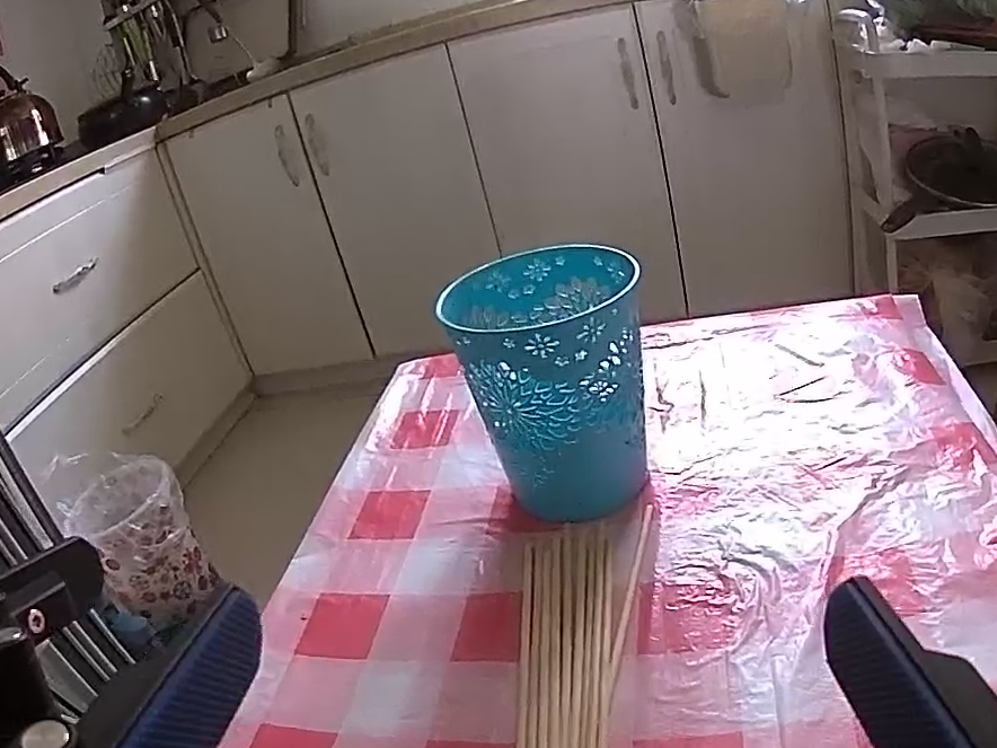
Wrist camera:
The width of the blue perforated bucket is 109 mm.
At full length, the blue perforated bucket measures close to 193 mm.
Seen from the camera, the pink-and-white checked plastic cloth lies at a depth of 484 mm.
In this image, the depth of the blue perforated bucket is roughly 427 mm.
